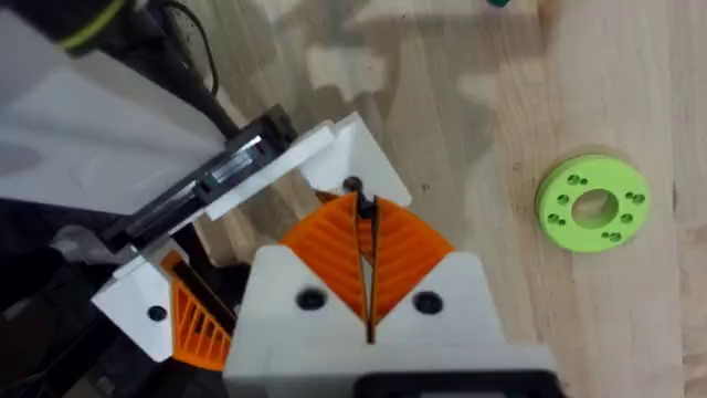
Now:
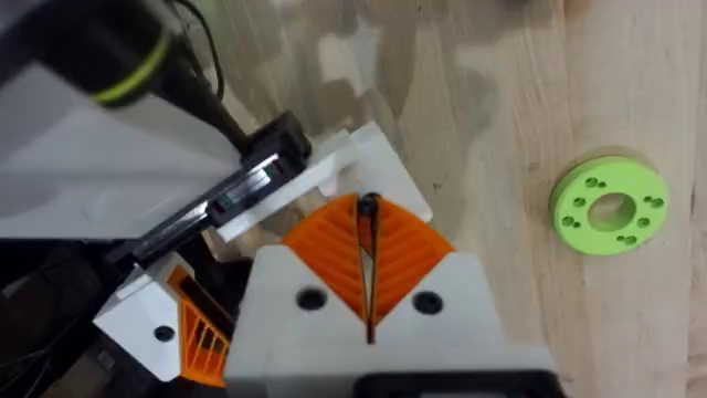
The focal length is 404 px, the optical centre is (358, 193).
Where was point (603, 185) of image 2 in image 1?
[585, 181]
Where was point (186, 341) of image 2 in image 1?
[178, 322]
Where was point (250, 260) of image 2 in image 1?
[247, 264]
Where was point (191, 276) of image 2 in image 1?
[185, 262]
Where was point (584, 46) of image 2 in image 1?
[560, 50]
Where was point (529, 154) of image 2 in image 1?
[513, 154]
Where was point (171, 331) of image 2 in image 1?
[164, 311]
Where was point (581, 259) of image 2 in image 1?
[570, 258]
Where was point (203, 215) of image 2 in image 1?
[192, 195]
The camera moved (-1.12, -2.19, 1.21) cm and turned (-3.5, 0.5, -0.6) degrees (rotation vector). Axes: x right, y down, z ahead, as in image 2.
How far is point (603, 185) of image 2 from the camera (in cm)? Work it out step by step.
In image 1: (585, 181)
Lens distortion: small
Without the rotation = (585, 181) rotated by (3.5, -0.5, 0.6) degrees = (581, 159)
Parallax in y = 159 - 185 = -26 px
Pixels from centre = 159 - 193 = -34 px
Depth = (focal length × move down - pixels from centre × move ahead) / parallax = (404 × (-2.19) - (-34) × 1.21) / (-26) = (-884.76 - (-41.14)) / (-26) = -843.62 / (-26) = 32.4 cm
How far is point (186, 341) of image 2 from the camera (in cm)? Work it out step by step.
In image 1: (178, 322)
Lens distortion: small
Without the rotation = (178, 322) rotated by (3.5, -0.5, 0.6) degrees = (176, 294)
Parallax in y = 294 - 341 = -47 px
Pixels from centre = 294 - 193 = 101 px
Depth = (focal length × move down - pixels from centre × move ahead) / parallax = (404 × (-2.19) - 101 × 1.21) / (-47) = (-884.76 - 122.21) / (-47) = -1006.97 / (-47) = 21.4 cm
